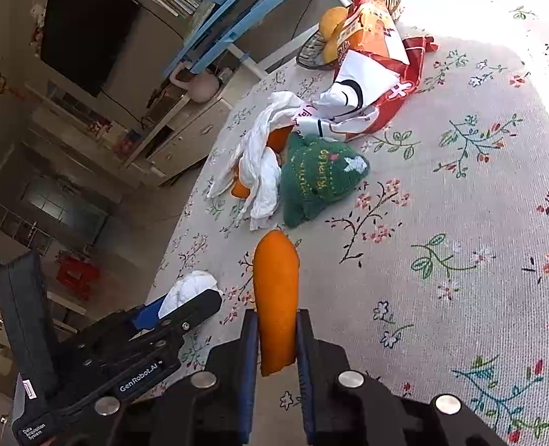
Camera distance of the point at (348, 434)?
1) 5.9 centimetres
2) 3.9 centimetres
1

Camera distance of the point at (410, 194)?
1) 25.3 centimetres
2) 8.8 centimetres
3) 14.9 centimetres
3

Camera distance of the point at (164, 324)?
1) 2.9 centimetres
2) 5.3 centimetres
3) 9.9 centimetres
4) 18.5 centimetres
4

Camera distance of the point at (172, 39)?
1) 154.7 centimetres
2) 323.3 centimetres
1

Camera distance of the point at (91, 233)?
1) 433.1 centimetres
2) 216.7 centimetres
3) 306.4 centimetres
1

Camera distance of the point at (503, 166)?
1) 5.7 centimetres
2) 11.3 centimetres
2

